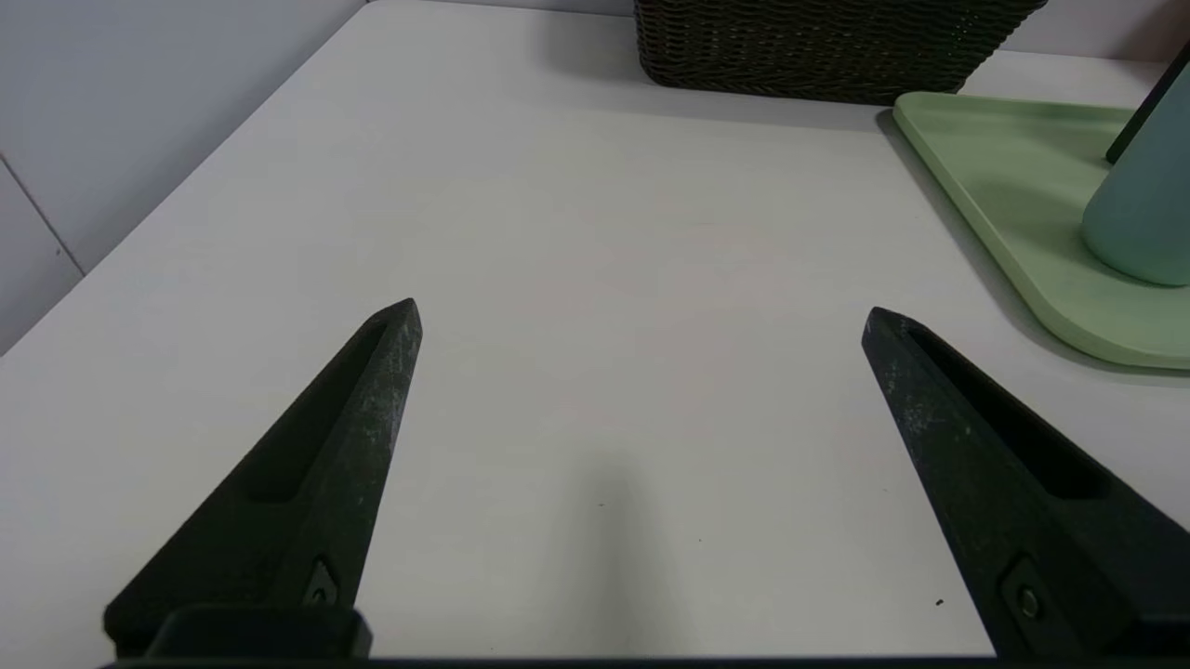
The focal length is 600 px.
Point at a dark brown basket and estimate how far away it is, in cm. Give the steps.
Position in the image: (824, 49)
Opposite edges: (640, 52), (991, 52)
Span in pixels = 991 − 640 = 351 px
Real span ≈ 23.8 cm
Depth = focal length × real span / span in pixels = 600 × 23.8 / 351 = 40.7 cm
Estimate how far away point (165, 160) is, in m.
0.326
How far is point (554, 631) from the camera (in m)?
0.167
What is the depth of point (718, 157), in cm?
36.9
